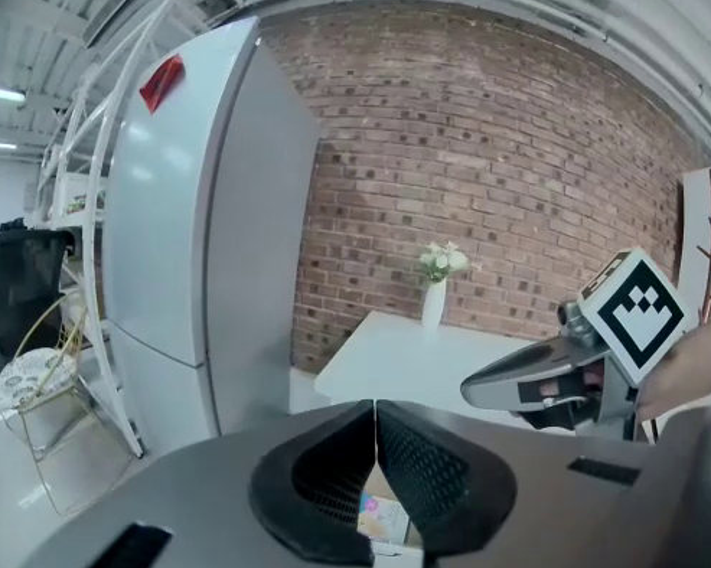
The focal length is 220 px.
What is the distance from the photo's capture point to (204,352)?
0.463 meters

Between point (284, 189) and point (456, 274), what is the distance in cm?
72.2

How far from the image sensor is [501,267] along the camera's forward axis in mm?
786

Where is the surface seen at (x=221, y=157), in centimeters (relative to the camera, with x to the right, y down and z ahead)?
(-29.9, -27.9, 41.2)

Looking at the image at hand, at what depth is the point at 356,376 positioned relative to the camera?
1.396ft

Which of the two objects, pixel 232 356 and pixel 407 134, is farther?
pixel 407 134

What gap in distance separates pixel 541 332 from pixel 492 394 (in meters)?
0.958

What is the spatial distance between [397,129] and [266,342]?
39.81 inches

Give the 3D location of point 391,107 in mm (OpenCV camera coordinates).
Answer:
(142, -782, 807)

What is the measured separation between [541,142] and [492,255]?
593 millimetres

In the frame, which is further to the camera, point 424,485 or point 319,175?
point 319,175

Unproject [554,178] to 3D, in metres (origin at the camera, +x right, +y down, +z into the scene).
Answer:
(0.854, -0.482, 0.680)

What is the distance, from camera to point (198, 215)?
0.396 m

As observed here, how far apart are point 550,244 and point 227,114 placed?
1.180 m

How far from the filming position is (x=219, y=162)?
414 millimetres

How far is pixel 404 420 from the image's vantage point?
8.2 centimetres

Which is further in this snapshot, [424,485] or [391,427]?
[391,427]

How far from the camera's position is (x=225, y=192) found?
458 millimetres

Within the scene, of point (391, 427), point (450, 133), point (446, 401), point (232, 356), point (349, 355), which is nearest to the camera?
point (391, 427)

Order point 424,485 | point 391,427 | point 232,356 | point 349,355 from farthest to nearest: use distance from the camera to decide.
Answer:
point 232,356, point 349,355, point 391,427, point 424,485

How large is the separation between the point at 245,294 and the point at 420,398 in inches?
21.25

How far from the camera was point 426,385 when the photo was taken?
42.3cm

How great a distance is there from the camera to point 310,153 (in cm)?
80.0
